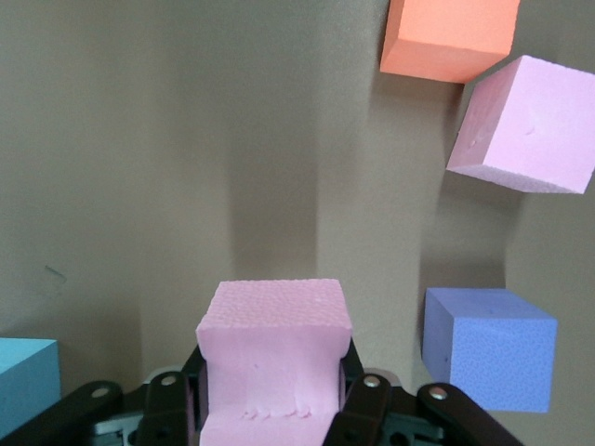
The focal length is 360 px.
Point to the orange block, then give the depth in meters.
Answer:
(450, 38), 0.195 meters

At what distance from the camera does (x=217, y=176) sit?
27.1 centimetres

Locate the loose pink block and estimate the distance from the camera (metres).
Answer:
(525, 125), 0.199 metres

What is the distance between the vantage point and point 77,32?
0.26 meters

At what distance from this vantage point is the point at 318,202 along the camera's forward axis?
0.885ft

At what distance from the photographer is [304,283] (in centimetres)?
16.8

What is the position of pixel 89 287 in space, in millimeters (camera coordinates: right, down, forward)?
(-170, 49, 288)

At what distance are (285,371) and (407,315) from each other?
6.77 inches

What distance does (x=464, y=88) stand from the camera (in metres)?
0.25

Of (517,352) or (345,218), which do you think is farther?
(345,218)

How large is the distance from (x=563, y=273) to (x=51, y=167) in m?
0.40

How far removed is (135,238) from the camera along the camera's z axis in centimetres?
28.0

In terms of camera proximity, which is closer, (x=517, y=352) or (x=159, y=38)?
(x=517, y=352)

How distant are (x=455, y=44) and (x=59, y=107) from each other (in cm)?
27.7

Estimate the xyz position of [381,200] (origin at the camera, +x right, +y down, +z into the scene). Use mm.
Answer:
(60, -20, 267)

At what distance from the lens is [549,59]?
25.0 centimetres

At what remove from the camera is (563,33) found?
9.74 inches

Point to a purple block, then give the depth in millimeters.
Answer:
(488,348), 217 millimeters

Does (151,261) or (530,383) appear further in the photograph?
(151,261)
